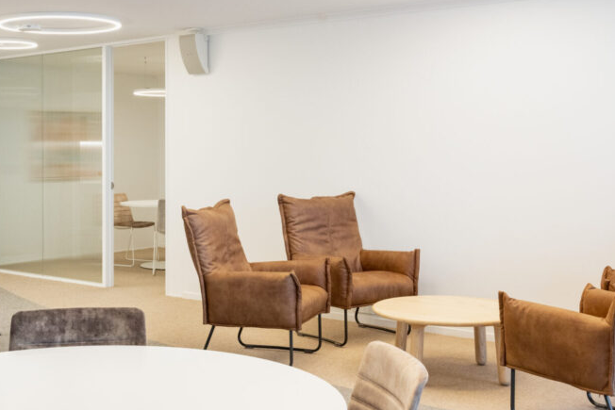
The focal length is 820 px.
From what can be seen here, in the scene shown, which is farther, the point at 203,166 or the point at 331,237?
the point at 203,166

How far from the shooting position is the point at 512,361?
387cm

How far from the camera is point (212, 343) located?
5.70 m

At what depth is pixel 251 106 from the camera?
7145 mm

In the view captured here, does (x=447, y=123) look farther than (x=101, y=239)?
No

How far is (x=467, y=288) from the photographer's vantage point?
5.99 m

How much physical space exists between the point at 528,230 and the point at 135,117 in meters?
5.49

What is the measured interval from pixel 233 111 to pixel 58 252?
2.89 metres

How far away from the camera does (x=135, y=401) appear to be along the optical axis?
1.87m

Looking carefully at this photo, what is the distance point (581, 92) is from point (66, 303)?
4697mm

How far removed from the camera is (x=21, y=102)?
925 cm

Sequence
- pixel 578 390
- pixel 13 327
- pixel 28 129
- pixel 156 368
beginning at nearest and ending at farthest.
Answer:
pixel 156 368, pixel 13 327, pixel 578 390, pixel 28 129

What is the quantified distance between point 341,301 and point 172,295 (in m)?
2.65

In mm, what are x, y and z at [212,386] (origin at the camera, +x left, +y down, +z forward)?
(229, 440, 1971)

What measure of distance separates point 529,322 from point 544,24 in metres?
2.65

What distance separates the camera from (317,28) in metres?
6.73

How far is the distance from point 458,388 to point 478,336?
1.96 feet

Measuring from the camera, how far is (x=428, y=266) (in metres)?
6.19

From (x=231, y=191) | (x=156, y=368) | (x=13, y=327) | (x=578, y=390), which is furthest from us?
(x=231, y=191)

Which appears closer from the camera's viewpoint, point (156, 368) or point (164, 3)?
point (156, 368)

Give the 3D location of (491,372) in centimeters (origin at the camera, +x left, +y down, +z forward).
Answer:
(-114, 104, 498)

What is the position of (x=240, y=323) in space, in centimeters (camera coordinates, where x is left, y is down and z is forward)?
(41, 73, 499)

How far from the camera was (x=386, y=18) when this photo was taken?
6340 mm
